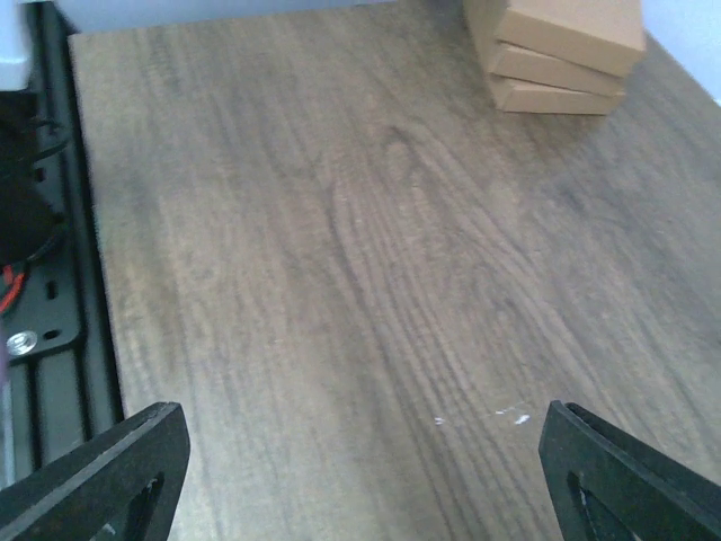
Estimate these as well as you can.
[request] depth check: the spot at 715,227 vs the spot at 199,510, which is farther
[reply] The spot at 715,227.
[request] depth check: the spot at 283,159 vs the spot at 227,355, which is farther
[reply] The spot at 283,159.
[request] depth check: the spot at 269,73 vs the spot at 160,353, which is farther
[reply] The spot at 269,73.
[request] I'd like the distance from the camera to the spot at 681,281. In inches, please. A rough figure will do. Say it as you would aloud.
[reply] Sixteen inches.
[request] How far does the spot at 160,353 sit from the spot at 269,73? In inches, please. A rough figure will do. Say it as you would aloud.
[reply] Twelve inches.
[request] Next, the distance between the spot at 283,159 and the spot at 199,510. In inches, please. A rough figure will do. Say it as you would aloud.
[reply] Eleven inches.
